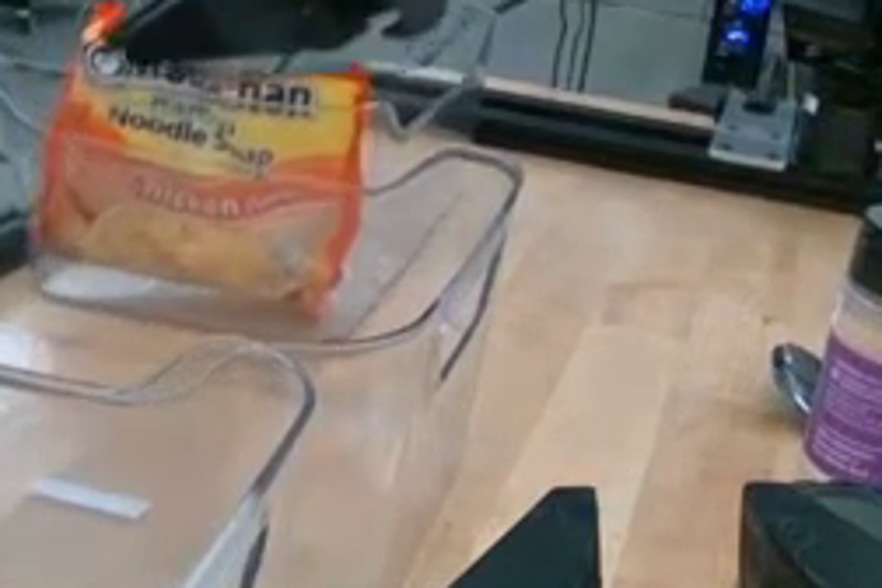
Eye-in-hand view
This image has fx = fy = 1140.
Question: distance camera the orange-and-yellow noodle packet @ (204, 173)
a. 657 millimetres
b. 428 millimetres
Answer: b

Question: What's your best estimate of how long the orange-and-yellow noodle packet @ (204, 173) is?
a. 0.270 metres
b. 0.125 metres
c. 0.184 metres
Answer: b

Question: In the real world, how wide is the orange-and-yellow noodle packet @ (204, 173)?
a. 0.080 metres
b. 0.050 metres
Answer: a

